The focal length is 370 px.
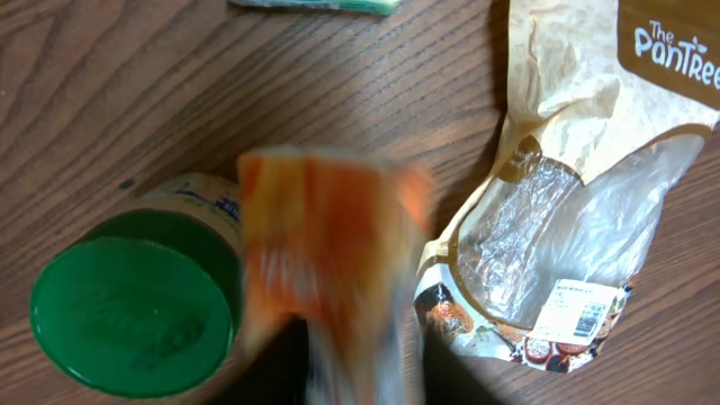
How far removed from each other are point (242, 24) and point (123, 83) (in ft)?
0.215

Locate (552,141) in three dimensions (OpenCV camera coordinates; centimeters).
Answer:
(8.4, -2.8, 16.0)

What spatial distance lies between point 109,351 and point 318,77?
5.67 inches

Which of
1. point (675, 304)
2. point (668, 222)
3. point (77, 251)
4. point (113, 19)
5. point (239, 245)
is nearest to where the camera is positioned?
point (77, 251)

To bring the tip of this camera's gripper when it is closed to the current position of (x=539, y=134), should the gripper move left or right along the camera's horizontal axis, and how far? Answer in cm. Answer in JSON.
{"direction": "right", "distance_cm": 8.0}

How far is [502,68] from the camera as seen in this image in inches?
7.38

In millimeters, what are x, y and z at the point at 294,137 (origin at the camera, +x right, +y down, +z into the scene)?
(-35, -34, 191)

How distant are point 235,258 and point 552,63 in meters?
0.155

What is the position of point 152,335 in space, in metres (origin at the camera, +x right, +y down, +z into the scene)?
(-0.073, 0.046, 0.126)

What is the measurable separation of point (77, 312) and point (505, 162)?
181 mm

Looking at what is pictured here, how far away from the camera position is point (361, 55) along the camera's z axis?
181 millimetres

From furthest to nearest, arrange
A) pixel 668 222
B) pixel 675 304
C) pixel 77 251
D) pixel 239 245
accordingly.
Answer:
1. pixel 675 304
2. pixel 668 222
3. pixel 239 245
4. pixel 77 251

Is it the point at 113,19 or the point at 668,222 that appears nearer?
the point at 113,19

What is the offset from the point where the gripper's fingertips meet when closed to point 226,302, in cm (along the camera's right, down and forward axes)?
(-4.5, 0.0, 2.9)

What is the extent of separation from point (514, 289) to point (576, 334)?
6.1cm

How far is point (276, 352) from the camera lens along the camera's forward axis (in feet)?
0.231

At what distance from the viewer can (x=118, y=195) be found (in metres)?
0.194

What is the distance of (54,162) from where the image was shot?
0.610 ft

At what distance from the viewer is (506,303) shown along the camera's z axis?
0.653ft

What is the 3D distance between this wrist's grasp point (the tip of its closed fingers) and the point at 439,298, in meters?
0.115

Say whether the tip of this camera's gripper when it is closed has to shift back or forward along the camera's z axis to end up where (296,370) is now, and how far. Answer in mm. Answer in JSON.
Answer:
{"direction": "back", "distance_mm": 22}

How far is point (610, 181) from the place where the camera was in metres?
0.169

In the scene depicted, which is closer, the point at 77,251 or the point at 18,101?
the point at 77,251

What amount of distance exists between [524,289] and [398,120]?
0.113 m

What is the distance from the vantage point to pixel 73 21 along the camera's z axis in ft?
0.548

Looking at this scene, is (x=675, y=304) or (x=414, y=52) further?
(x=675, y=304)

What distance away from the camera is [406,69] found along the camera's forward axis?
184 millimetres
